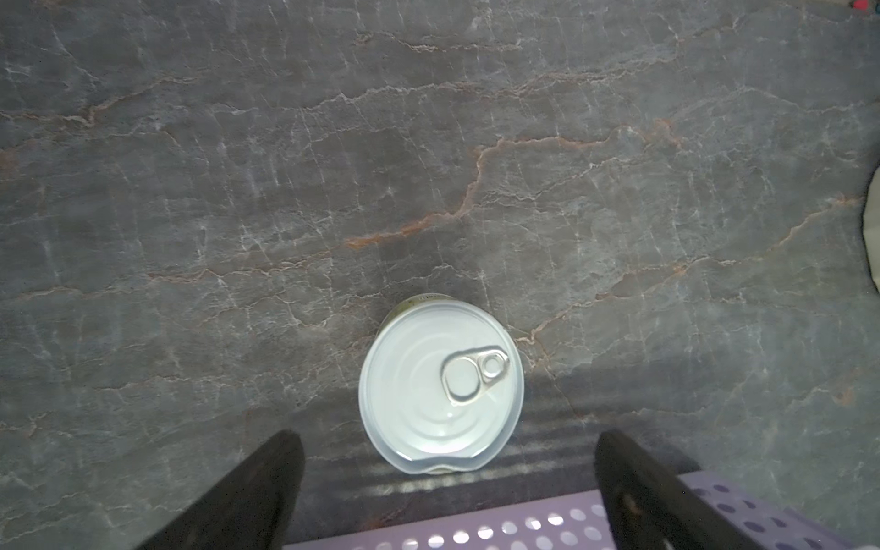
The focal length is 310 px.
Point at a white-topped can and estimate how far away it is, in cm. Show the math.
Location: (441, 373)
Edge pixels: (403, 470), (480, 309)
Span in pixels = √((480 - 403)² + (470 - 309)²) = 178 px
Actual span ≈ 7.6 cm
Distance = focal length · actual span / span in pixels = 310 · 7.6 / 178 = 13.2 cm
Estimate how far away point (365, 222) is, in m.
0.195
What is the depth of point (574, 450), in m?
0.213
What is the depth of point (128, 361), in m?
0.175
